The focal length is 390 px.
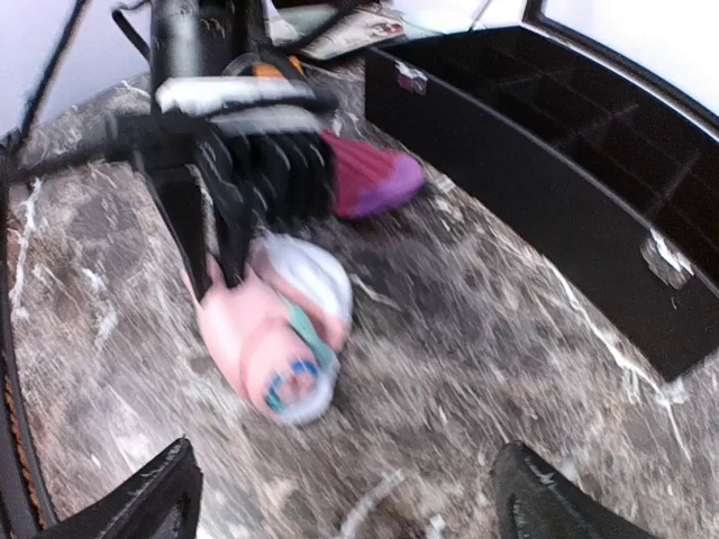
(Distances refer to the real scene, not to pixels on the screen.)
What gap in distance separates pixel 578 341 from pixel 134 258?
12.21 inches

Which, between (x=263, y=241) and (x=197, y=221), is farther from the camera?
(x=263, y=241)

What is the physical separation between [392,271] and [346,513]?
0.148m

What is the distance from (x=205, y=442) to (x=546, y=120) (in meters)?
0.338

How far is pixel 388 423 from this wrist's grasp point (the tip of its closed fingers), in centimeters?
9.8

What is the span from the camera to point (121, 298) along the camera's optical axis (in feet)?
0.763

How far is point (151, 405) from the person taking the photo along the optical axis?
18.8 cm

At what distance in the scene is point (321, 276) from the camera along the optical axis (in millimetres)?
220

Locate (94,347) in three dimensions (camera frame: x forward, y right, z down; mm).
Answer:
(209, -164, 50)

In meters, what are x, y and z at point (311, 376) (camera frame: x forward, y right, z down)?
(0.164, -0.016, 0.047)

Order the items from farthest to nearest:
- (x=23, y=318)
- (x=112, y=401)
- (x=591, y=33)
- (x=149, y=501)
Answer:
(x=591, y=33)
(x=23, y=318)
(x=112, y=401)
(x=149, y=501)

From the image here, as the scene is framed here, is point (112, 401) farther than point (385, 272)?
No

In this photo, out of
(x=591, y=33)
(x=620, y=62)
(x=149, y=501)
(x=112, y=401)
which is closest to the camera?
(x=149, y=501)

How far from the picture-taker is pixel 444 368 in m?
0.204

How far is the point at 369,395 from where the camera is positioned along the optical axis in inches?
7.70

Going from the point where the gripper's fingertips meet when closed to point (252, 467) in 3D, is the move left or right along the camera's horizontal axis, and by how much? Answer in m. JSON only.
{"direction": "left", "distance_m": 0.049}

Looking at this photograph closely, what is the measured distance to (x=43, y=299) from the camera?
231mm

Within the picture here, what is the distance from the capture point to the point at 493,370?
203mm

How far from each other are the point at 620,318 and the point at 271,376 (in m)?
0.219

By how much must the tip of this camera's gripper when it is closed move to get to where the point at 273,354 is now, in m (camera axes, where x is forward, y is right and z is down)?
(0.067, -0.033, -0.016)

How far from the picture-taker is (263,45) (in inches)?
6.60

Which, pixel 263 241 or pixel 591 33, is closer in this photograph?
pixel 263 241

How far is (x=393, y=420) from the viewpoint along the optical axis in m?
0.187

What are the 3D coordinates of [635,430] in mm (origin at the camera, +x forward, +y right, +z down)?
(172, 171, 96)

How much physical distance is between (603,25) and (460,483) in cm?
50.5

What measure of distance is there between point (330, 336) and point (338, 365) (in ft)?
0.055

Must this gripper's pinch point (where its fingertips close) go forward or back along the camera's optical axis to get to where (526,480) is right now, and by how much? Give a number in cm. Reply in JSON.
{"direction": "back", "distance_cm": 1.7}
